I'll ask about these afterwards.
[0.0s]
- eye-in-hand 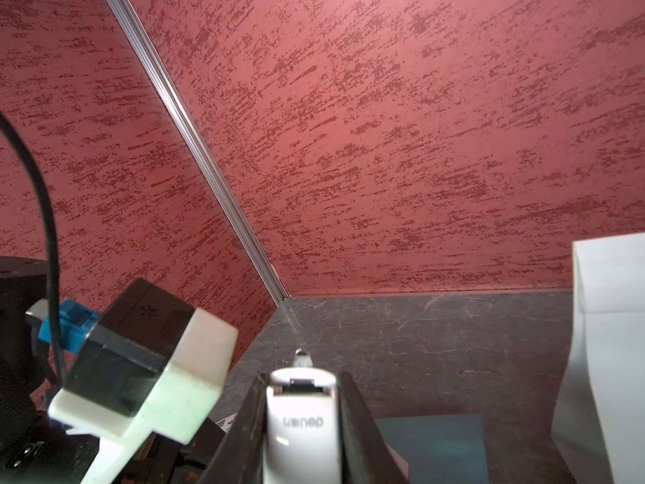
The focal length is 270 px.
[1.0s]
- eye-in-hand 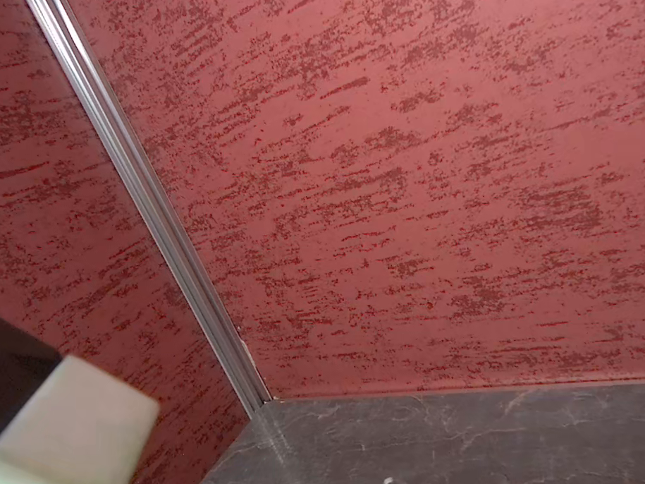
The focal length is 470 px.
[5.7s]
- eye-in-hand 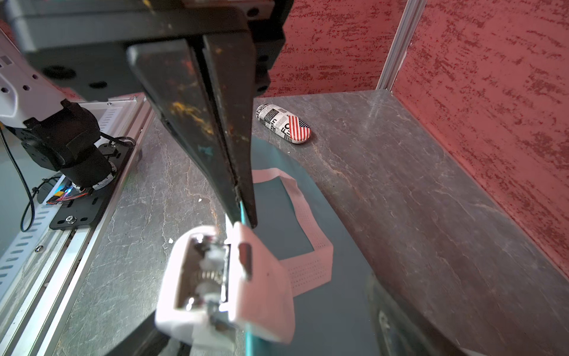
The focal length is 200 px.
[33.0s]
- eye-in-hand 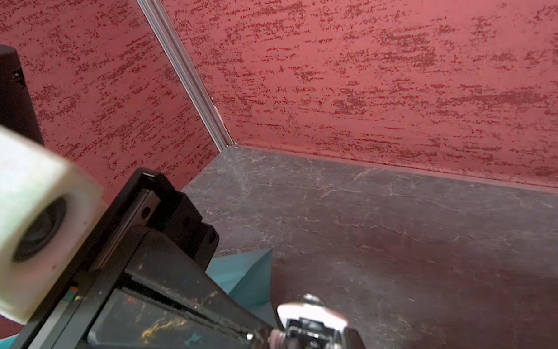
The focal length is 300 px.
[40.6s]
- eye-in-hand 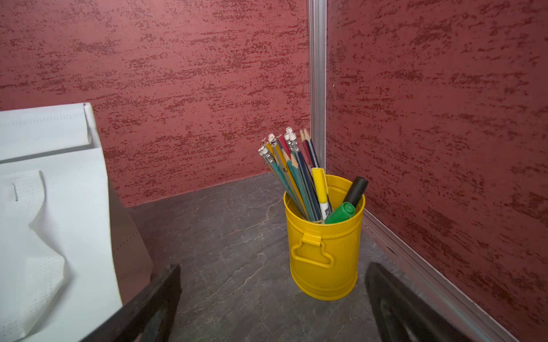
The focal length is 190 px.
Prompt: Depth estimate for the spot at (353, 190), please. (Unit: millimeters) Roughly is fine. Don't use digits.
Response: Two hundred seventeen millimetres.

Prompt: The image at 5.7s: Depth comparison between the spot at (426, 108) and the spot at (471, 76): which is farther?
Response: The spot at (426, 108).

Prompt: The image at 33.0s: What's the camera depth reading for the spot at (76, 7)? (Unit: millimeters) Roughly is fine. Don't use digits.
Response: Six hundred seventeen millimetres.

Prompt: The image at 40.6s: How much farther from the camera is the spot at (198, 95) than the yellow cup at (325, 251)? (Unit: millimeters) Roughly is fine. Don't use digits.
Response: Two hundred forty-four millimetres.

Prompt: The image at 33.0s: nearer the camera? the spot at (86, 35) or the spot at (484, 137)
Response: The spot at (484, 137).

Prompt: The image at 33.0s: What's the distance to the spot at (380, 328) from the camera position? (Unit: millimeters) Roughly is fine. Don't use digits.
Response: Three hundred fifty-five millimetres.

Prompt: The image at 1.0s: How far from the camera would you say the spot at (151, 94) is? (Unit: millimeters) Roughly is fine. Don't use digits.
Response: Six hundred eighty-eight millimetres.

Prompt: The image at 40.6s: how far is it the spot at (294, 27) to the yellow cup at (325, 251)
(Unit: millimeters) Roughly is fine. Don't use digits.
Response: Four hundred sixty-six millimetres.

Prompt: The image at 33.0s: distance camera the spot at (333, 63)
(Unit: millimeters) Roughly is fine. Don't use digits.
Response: Five hundred fifteen millimetres.

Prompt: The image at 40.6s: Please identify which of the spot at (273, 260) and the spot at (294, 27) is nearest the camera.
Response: The spot at (273, 260).

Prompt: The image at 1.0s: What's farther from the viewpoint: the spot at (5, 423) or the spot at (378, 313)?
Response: The spot at (378, 313).

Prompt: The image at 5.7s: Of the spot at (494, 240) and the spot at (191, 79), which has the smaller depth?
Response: The spot at (191, 79).

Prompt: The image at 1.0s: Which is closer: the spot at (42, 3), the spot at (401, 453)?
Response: The spot at (401, 453).

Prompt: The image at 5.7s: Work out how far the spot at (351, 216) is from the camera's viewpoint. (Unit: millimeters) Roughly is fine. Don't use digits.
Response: Three hundred sixty millimetres.

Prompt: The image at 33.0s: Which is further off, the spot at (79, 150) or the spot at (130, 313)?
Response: The spot at (79, 150).

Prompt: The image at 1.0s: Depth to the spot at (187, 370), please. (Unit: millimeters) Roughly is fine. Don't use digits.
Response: Seven hundred fifty-nine millimetres.

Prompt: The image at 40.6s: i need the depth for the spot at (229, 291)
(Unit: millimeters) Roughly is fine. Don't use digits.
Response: Two hundred sixty-three millimetres.

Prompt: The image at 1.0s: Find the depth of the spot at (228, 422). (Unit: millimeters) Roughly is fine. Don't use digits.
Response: Eight hundred millimetres.

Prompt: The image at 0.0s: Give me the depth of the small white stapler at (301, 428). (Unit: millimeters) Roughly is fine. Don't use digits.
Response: Sixty-nine millimetres.

